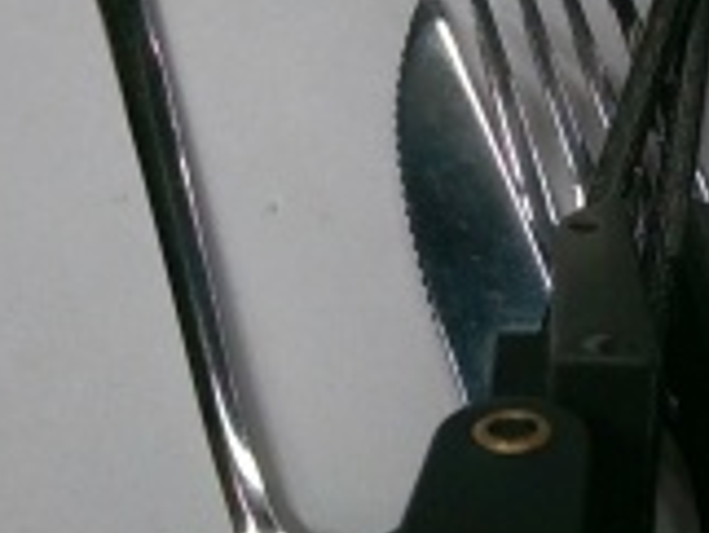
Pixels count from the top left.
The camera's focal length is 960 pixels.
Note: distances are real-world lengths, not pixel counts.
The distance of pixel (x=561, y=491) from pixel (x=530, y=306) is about 46 mm.
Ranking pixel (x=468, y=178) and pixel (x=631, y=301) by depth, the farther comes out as pixel (x=468, y=178).
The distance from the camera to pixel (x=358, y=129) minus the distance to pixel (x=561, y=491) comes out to 75 mm.
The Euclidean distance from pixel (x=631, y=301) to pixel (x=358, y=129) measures 66 mm.
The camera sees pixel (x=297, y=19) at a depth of 146 mm.
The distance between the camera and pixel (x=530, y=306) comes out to 106 mm.
